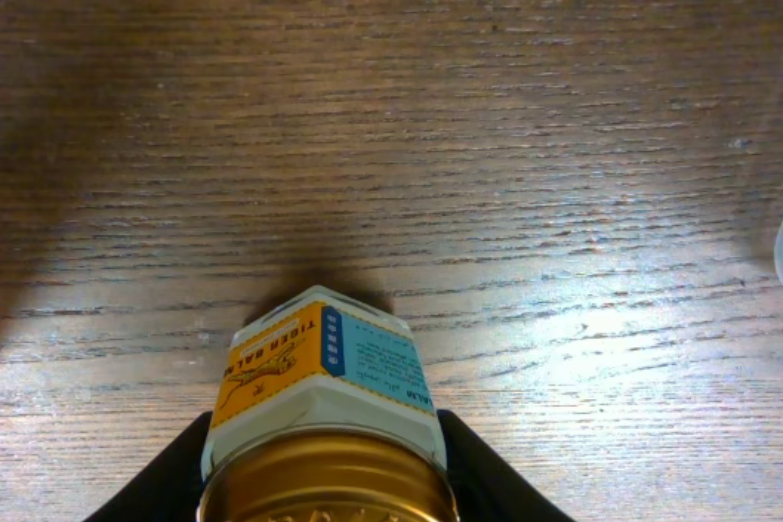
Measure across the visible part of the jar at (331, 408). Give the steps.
Actual size ~ 3.5 cm
Edge pixels: (215, 408), (434, 408)
Apparent size = 434 - 215 = 219 px
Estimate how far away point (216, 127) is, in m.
0.089
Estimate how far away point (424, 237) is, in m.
0.101
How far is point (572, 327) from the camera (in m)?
0.113
